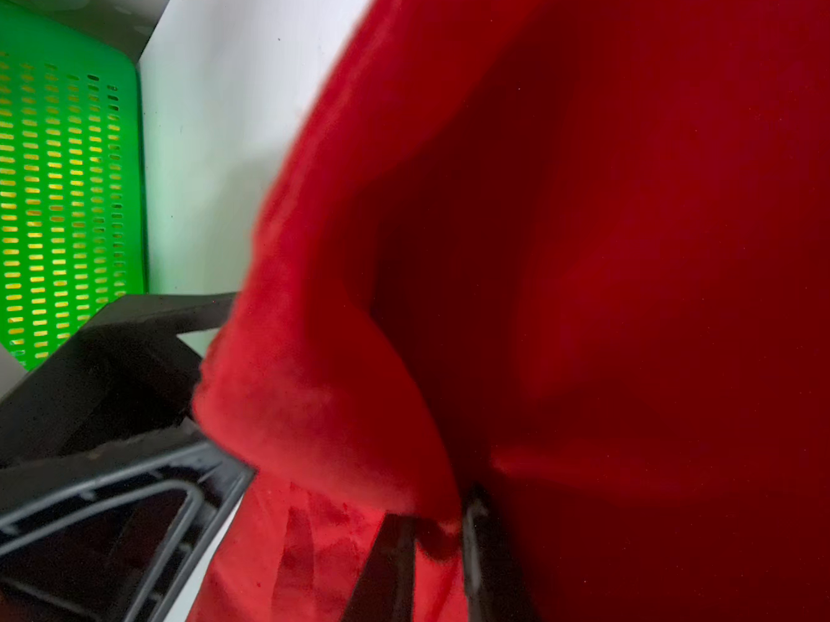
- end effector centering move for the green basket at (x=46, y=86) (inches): left by 10.8, then up by 2.5
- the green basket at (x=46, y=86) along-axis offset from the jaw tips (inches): 10.2
